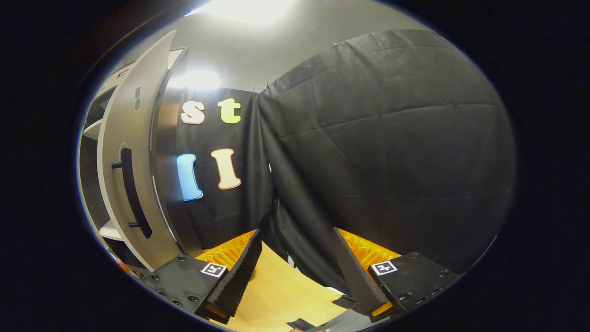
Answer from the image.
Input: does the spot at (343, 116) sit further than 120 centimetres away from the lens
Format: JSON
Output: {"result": false}
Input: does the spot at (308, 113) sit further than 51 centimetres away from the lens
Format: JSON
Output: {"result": true}
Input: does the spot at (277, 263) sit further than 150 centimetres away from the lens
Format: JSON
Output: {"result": false}
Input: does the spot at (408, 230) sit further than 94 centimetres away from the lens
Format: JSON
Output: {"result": false}
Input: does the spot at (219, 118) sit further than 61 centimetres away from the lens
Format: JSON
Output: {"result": true}
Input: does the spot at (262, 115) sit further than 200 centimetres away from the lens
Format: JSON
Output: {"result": false}
